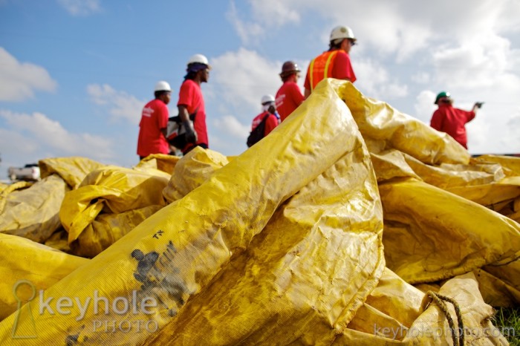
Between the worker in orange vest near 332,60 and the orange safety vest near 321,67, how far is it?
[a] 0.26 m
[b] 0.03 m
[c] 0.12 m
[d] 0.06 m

[c] 0.12 m

